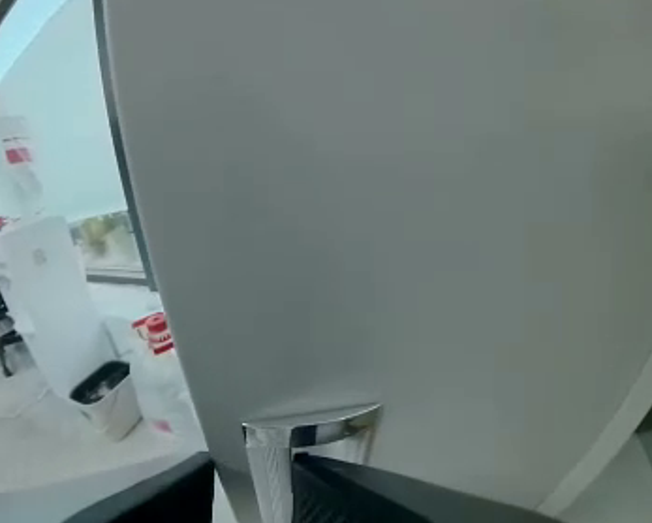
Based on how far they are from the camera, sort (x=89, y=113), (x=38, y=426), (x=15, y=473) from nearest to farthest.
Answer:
(x=15, y=473) → (x=38, y=426) → (x=89, y=113)

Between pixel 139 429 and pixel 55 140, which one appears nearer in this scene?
pixel 139 429

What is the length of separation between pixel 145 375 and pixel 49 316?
22.49 inches

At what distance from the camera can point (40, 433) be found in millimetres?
673

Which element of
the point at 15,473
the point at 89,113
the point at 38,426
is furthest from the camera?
the point at 89,113

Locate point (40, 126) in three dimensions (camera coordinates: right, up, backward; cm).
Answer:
(-161.1, 91.5, -111.9)

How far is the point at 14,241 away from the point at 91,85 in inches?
33.03

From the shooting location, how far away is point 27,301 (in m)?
0.661

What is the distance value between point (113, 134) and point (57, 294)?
704mm

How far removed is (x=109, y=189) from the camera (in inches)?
44.52

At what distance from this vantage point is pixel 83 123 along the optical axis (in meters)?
1.036

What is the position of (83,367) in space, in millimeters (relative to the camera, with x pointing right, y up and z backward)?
(-964, -407, -818)

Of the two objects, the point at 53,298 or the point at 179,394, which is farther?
the point at 53,298

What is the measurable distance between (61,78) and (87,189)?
64.2 centimetres

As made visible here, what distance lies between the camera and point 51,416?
30.08 inches

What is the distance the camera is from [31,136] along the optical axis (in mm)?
678

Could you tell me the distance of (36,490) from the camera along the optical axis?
18.39 inches

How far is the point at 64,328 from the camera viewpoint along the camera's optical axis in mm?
779

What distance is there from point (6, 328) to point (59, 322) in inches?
54.18

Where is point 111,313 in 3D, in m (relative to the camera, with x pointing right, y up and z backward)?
(-0.975, -0.213, -1.047)

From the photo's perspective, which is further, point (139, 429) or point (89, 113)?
point (89, 113)

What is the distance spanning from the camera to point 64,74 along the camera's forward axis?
0.969m

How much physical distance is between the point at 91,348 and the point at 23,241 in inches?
20.18
